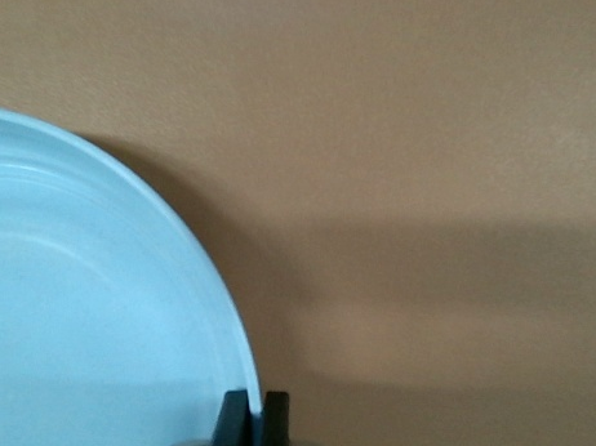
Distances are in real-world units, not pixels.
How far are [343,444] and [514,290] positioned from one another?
0.083 metres

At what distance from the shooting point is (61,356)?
0.547ft

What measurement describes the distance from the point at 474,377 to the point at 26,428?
160 millimetres

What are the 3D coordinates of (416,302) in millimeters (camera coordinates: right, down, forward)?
(42, 28, 176)

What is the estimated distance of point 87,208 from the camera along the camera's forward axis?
6.16 inches

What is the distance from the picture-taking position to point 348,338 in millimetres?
177

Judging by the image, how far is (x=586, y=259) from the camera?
0.573ft

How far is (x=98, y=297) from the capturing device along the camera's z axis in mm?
164

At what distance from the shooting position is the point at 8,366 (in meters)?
0.168

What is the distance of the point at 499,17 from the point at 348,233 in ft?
0.288

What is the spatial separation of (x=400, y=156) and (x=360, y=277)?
0.145ft

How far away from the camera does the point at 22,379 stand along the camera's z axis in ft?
0.552

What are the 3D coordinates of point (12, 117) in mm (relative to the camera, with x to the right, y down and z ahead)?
(-80, -29, 139)

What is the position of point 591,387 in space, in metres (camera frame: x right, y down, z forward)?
(0.106, 0.060, 0.178)

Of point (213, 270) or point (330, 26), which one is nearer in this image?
point (213, 270)

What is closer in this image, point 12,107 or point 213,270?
point 213,270

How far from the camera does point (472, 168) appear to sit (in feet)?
0.565

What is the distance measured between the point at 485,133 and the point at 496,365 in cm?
8.2

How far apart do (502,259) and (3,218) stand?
0.169 m

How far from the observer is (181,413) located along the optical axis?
0.163m

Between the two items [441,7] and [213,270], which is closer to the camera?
[213,270]
